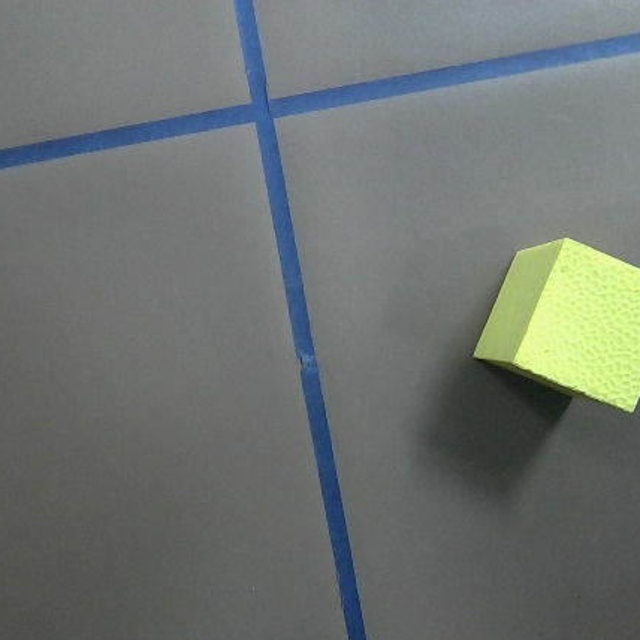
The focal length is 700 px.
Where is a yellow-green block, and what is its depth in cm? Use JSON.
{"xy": [580, 320], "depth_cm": 31.1}
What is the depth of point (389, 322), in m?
0.37
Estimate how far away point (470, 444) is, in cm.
37.4
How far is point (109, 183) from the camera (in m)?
0.37
